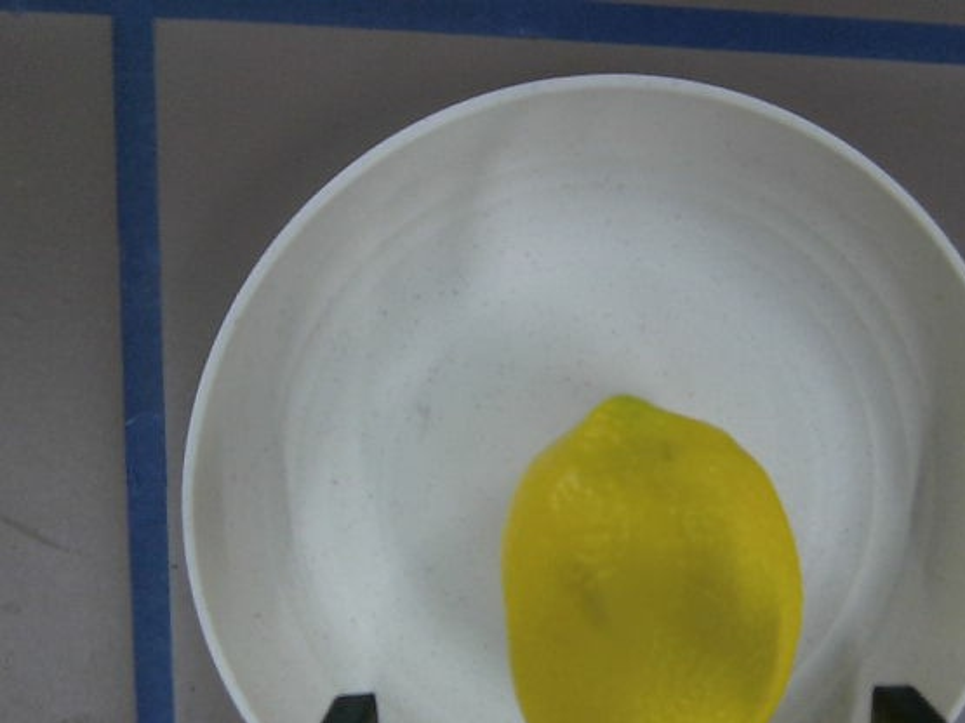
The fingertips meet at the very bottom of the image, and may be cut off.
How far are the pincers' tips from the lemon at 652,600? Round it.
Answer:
Around 3 cm, I'd say.
